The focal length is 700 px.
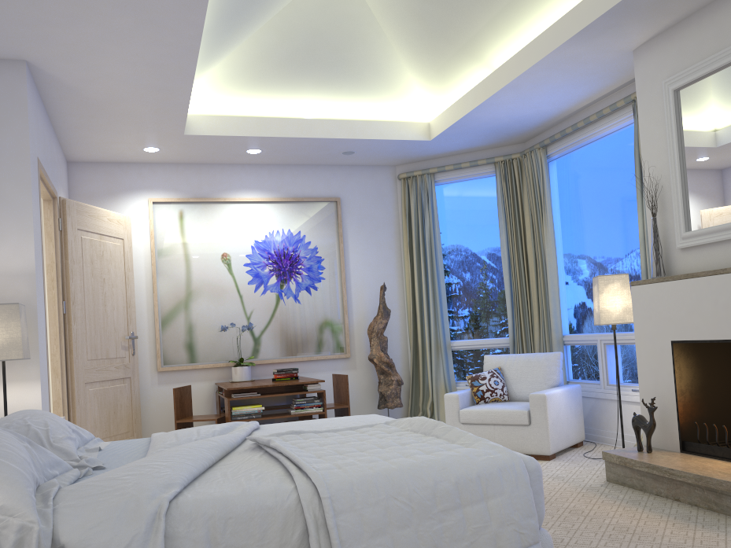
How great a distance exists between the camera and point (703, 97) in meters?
3.69

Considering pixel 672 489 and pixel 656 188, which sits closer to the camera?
pixel 672 489

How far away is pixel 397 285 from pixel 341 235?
0.70 metres

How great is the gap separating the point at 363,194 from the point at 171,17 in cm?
328

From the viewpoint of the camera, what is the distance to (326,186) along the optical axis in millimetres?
6410

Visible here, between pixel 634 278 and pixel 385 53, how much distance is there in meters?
2.48

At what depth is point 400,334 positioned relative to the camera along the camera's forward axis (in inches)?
255

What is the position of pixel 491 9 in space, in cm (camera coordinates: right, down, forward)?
(79, -165, 445)

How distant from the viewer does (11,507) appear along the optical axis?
1608 millimetres

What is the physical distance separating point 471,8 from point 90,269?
10.5 feet

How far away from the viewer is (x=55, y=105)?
14.6 feet

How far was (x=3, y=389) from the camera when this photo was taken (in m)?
3.34

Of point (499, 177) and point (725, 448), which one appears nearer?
point (725, 448)

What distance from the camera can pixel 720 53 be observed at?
140 inches

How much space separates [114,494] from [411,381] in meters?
4.70

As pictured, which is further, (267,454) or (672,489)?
(672,489)

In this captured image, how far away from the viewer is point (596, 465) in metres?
4.40

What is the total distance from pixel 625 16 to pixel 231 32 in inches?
96.3

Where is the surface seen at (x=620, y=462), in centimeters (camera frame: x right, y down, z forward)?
(139, 103, 377)

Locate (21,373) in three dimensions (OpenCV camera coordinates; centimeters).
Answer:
(-179, 52, 358)

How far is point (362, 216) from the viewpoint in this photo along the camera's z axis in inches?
255

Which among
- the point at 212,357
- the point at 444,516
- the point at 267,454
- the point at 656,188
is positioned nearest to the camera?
the point at 444,516

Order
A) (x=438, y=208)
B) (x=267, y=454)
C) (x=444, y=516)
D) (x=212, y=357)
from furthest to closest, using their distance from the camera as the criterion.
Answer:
(x=438, y=208)
(x=212, y=357)
(x=267, y=454)
(x=444, y=516)
